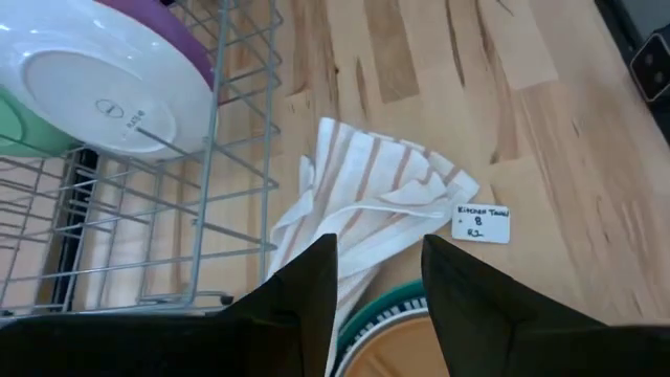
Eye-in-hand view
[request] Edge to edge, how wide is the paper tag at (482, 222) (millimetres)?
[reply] 34
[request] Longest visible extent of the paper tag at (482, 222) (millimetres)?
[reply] 49
